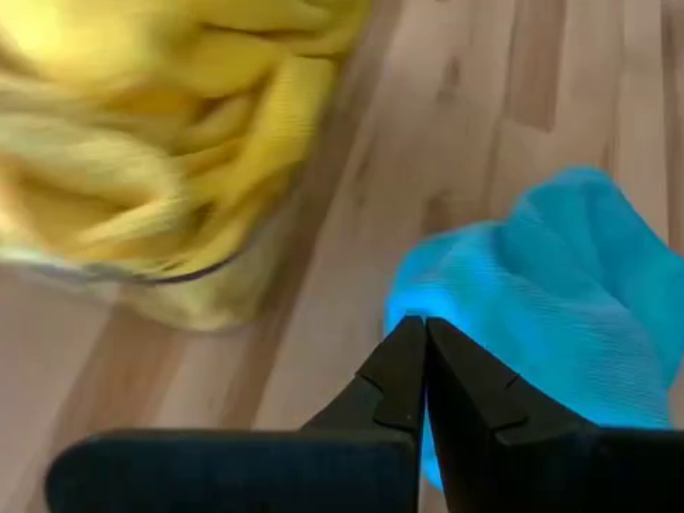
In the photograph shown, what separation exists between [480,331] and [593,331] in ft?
0.18

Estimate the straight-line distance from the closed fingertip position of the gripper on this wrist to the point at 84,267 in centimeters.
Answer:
9.5

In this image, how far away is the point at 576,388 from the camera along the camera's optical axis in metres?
0.18

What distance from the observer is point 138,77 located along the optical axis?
15.0cm

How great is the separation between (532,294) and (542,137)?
0.17 m

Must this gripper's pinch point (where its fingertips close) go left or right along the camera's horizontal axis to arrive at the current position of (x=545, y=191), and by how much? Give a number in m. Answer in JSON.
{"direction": "right", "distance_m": 0.095}

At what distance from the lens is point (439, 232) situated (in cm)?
27.3

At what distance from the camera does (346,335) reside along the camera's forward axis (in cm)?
24.3

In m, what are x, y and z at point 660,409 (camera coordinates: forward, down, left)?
(0.184, 0.066, -0.137)

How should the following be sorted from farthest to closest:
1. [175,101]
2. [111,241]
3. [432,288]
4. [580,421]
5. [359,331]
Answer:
[359,331]
[432,288]
[175,101]
[111,241]
[580,421]

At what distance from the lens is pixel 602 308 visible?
0.20 metres

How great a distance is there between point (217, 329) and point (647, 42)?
15.90 inches

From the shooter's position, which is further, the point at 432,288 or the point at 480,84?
the point at 480,84

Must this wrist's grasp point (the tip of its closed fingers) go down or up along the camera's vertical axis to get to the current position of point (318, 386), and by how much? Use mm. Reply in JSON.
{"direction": "down", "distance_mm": 45}

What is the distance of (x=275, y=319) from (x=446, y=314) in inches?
3.80

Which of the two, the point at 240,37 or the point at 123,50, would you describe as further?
the point at 240,37

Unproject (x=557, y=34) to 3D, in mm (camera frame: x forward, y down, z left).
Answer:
(355, -178, -173)

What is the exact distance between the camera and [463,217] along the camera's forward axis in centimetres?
27.8

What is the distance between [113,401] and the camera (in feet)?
0.74

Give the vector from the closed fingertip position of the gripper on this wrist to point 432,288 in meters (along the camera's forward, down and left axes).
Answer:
(0.087, -0.007, -0.018)

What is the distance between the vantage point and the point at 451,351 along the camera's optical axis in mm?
82

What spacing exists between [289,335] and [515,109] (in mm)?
223

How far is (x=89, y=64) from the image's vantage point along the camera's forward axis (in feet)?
0.48

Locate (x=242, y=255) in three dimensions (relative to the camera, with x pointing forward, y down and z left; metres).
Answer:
(0.173, 0.000, 0.036)

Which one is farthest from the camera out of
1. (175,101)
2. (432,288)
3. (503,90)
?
(503,90)

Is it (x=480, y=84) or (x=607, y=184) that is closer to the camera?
(x=607, y=184)

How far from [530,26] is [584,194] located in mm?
179
